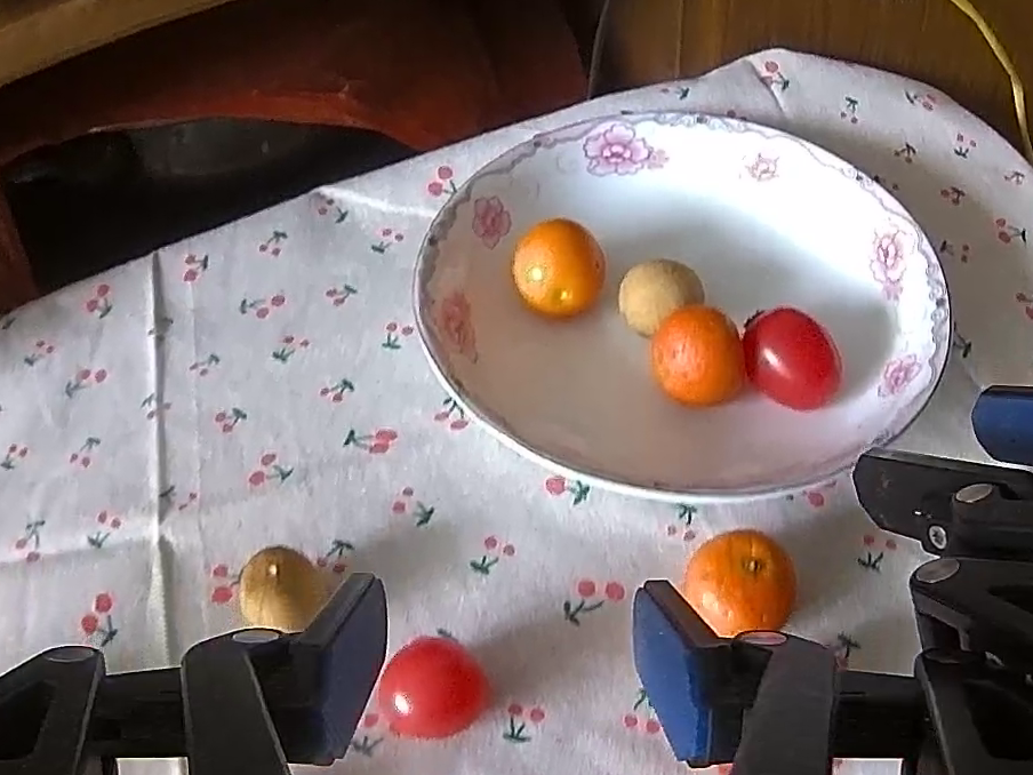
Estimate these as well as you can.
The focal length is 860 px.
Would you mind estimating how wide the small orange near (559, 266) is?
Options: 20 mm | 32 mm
32 mm

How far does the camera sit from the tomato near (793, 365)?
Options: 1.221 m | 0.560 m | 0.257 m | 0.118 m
0.257 m

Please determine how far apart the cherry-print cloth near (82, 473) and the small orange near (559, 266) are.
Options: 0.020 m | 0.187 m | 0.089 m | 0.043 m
0.187 m

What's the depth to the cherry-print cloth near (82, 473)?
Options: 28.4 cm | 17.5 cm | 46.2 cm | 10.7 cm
28.4 cm

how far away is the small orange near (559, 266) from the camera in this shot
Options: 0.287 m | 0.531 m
0.287 m

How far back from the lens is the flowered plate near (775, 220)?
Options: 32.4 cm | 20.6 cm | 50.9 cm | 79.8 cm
32.4 cm

